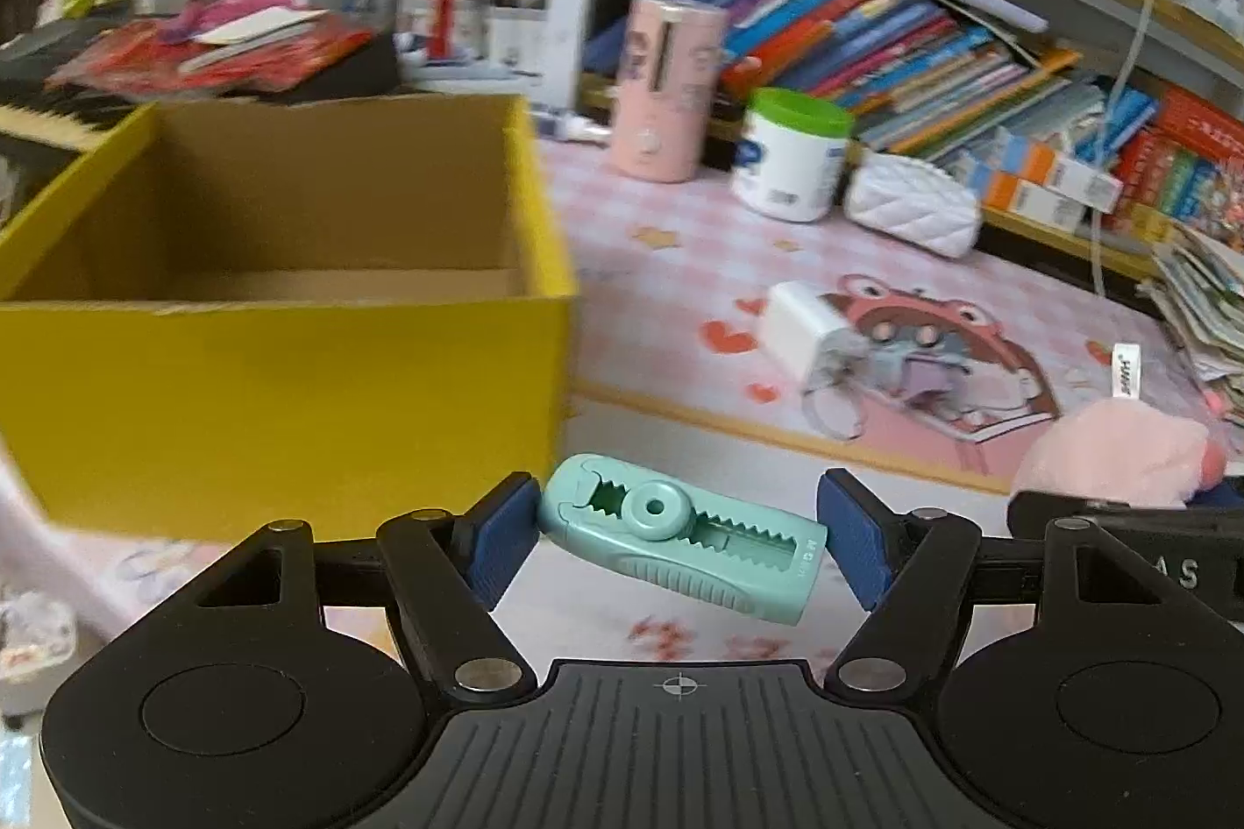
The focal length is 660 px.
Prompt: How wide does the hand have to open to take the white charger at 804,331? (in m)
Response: 0.066 metres.

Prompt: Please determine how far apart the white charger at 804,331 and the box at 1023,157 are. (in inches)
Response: 16.8 inches.

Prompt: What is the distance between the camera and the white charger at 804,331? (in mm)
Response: 372 millimetres.

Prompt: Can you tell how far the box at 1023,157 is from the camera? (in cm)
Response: 62.0 centimetres.

